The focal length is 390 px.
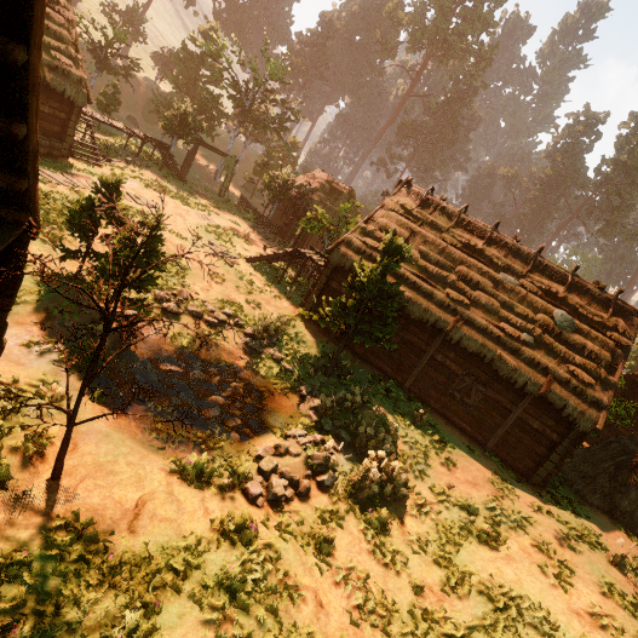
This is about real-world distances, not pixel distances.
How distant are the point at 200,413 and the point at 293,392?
3.87 meters

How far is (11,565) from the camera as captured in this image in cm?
586

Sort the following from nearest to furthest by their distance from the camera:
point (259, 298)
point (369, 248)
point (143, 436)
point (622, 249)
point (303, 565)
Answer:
point (303, 565)
point (143, 436)
point (369, 248)
point (259, 298)
point (622, 249)

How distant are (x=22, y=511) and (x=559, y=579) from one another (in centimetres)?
1149

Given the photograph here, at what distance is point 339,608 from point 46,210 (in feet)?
52.8

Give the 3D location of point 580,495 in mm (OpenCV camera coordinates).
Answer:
(10058, 6780, 14446)

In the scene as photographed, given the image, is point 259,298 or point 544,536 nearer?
point 544,536

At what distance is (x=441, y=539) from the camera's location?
10252 mm

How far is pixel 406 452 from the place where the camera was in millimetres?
13291

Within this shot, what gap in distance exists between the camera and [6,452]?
725 centimetres

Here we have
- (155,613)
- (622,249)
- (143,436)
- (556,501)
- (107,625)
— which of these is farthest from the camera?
(622,249)

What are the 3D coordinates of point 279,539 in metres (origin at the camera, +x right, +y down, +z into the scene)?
(-0.83, 4.67, 8.35)

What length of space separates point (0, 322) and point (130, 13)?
5723 cm

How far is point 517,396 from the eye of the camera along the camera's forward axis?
14.8 metres

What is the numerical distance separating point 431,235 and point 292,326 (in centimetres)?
768

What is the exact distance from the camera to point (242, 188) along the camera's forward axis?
1907 inches

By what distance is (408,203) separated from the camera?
738 inches

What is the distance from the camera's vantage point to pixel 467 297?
16.1m

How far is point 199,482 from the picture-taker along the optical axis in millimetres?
8793

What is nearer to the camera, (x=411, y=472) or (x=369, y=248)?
(x=411, y=472)

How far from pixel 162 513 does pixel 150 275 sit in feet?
21.7

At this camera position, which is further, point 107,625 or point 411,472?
point 411,472

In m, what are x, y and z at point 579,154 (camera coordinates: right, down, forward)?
(44.76, -28.27, 63.78)
